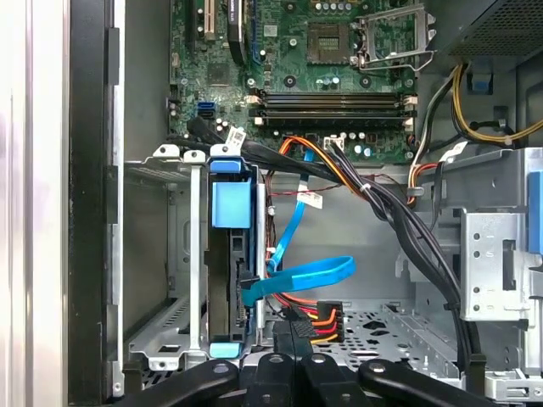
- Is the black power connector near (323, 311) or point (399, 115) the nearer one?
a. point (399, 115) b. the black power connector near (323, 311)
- b
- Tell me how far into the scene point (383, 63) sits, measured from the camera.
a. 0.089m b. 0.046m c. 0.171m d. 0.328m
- d
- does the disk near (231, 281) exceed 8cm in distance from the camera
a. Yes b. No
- a
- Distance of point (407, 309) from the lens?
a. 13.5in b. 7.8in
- a
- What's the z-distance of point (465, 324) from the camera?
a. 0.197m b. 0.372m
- a
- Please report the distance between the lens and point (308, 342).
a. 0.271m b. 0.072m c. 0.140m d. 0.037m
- c
